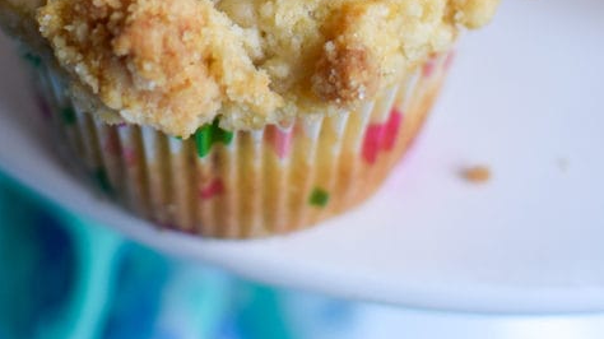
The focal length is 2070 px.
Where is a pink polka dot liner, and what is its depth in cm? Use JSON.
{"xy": [242, 159], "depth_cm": 29.9}
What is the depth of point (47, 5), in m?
0.29
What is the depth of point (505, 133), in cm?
32.4
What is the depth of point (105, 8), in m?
0.28
